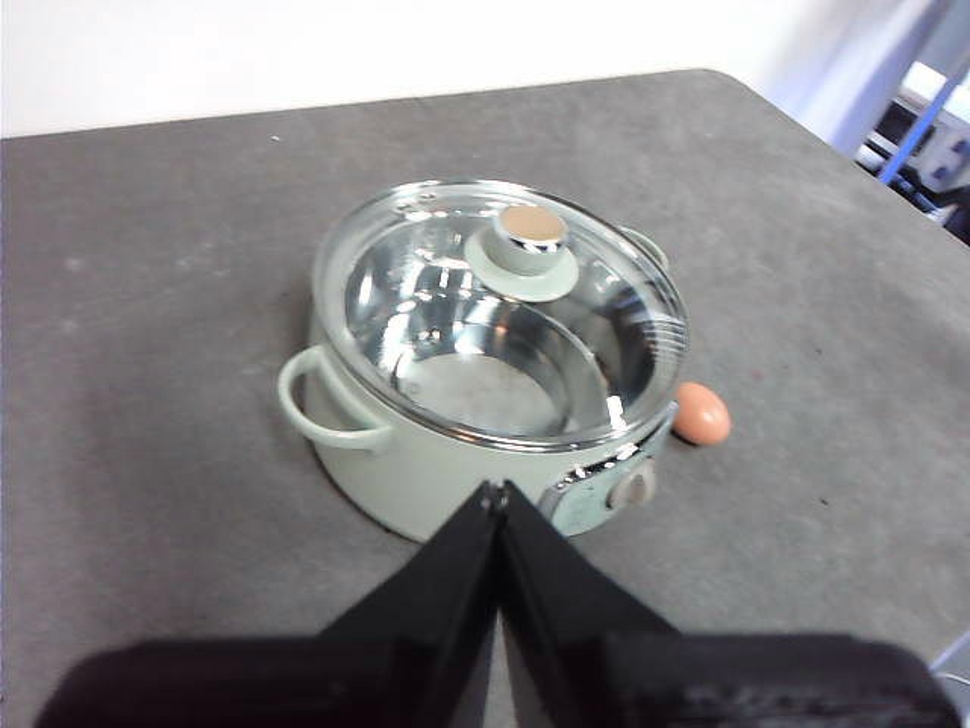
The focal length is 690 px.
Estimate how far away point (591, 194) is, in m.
0.784
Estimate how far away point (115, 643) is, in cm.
37.8
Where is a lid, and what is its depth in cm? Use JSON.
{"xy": [459, 317], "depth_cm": 54.1}
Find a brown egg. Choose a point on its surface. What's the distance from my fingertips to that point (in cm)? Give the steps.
Where the fingertips would meet: pixel (495, 503), depth ≈ 13.3 cm
Brown egg: pixel (702, 423), depth ≈ 54.0 cm
Forward = object depth − fingertip depth = 54.0 − 13.3 = 40.7 cm
Right of the fingertips ≈ 16.2 cm
Down from the fingertips ≈ 1.9 cm
Distance = √(forward² + right² + down²) = √(40.7² + 16.2² + 1.9²) = 43.8 cm
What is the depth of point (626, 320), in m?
0.491
